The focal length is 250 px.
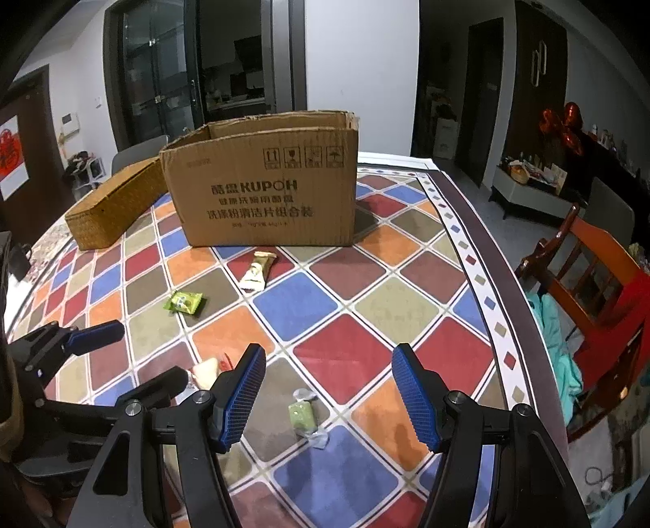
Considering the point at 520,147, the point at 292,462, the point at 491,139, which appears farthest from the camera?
the point at 491,139

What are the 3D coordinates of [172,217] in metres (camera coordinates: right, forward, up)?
(-0.300, 0.403, 0.120)

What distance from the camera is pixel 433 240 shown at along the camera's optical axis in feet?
1.077

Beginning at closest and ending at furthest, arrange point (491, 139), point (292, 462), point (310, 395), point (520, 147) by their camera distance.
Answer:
1. point (292, 462)
2. point (310, 395)
3. point (520, 147)
4. point (491, 139)

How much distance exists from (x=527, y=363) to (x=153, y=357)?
380mm

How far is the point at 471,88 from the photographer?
2.057m

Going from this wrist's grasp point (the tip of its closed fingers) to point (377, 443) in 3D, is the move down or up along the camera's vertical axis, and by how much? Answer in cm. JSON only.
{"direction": "down", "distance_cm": 8.4}

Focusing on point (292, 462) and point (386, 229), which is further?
point (386, 229)

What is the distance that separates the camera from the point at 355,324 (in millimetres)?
233

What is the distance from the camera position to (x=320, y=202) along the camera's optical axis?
0.268m

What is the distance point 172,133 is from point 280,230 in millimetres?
1796

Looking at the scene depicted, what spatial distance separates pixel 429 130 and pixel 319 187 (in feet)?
11.914

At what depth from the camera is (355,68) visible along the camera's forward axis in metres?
0.950

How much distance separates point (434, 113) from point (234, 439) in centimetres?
388.9

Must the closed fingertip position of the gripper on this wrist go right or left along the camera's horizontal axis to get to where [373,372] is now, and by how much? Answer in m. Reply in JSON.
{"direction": "right", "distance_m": 0.036}

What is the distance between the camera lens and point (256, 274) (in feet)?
0.889

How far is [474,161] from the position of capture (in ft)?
7.747

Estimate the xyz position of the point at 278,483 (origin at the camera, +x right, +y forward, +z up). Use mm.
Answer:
(-36, 132, -144)

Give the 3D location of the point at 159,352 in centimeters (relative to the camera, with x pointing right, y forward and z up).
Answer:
(-17.3, 20.5, -7.4)

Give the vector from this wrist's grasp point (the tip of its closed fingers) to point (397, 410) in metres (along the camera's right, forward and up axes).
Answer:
(0.052, 0.043, -0.066)

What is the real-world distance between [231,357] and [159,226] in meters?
0.333

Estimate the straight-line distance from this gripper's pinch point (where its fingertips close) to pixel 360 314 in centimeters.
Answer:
11.6

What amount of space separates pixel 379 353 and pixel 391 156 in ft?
1.901

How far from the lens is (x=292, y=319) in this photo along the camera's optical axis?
0.238m

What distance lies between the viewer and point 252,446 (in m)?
0.151

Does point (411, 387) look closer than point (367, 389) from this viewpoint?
Yes
